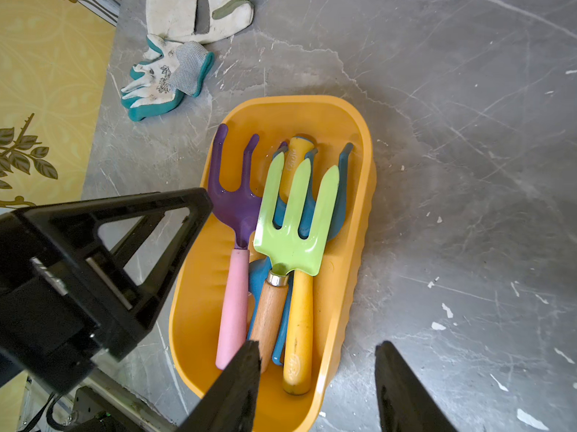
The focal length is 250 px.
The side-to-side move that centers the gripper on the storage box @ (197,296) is 0.117 m to the left.
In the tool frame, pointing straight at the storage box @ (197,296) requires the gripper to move down.
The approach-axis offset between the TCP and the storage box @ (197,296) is 0.122 m.
